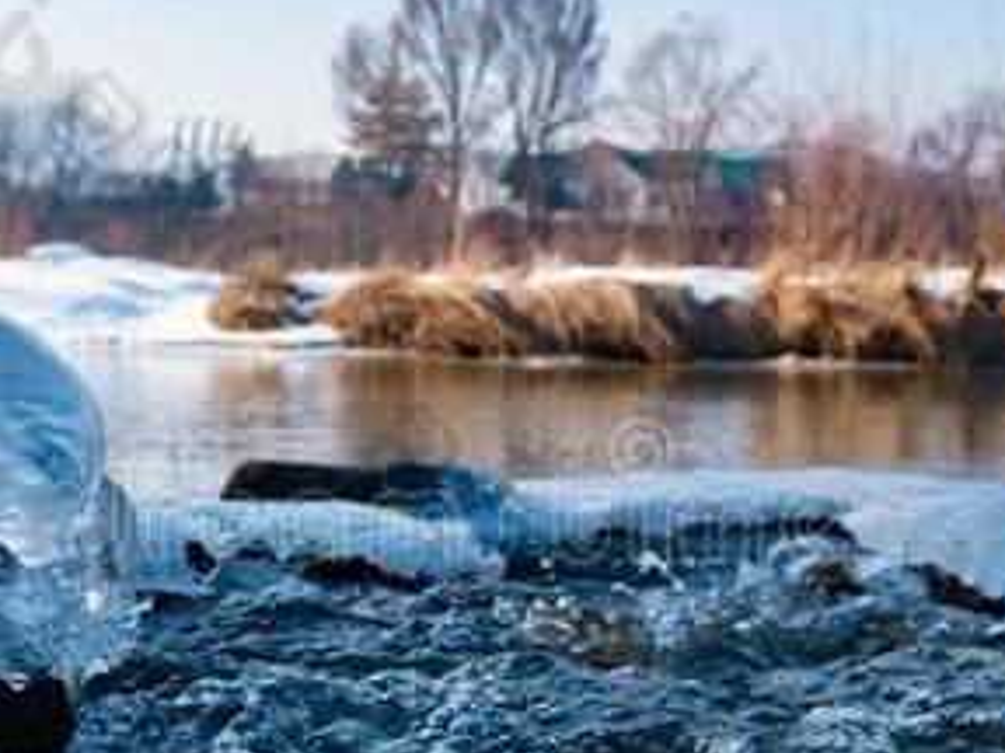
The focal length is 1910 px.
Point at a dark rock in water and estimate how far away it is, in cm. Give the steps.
Location: (368, 486)
Endpoints: (228, 479), (497, 493)
Size in pixels = √((497 − 228)² + (493 − 479)²) = 269 px
Actual size ≈ 43.9 cm
Depth = focal length × actual size ÷ size in pixels = 1910 × 43.9 ÷ 269 = 311.7 cm
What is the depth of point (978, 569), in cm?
269.6
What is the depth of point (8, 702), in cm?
184.3
